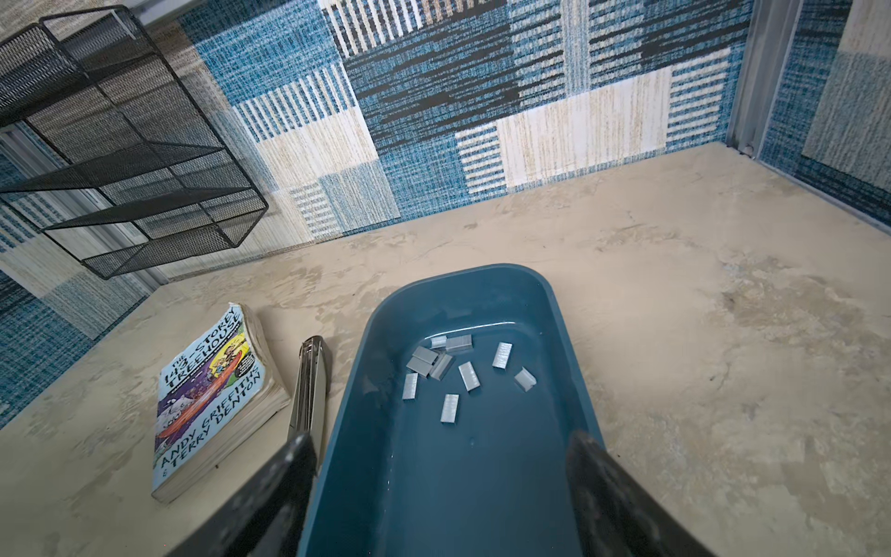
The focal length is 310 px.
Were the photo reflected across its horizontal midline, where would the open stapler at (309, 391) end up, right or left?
left
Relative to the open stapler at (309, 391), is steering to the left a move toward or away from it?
toward
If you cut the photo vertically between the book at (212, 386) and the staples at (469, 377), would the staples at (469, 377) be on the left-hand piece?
no
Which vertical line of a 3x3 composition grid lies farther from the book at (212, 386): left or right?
right
